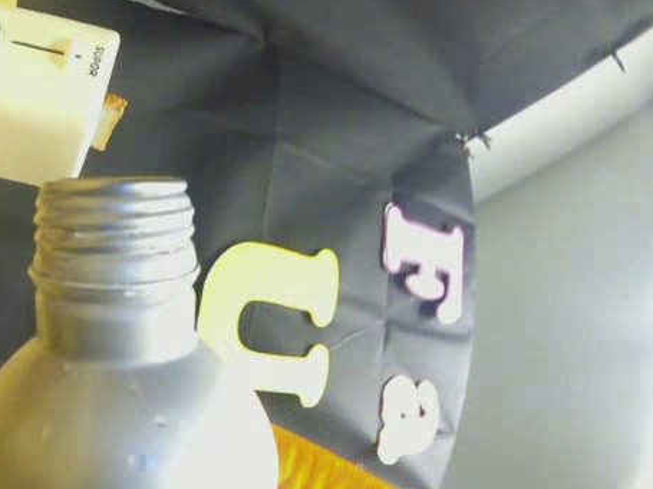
Pixel (468, 82) appears at a camera distance of 125.2 cm.
The camera sees the bottle at (118, 443) at a depth of 6.4 cm.
Looking at pixel (497, 227) and the small white toaster at (25, 88), the one further back is pixel (497, 227).
The distance between the lens and pixel (359, 197) is 109.5 cm.
The extra depth of pixel (147, 62) over pixel (182, 418) is 73.2 cm.
Pixel (48, 452) sits 6.0 cm from the camera.
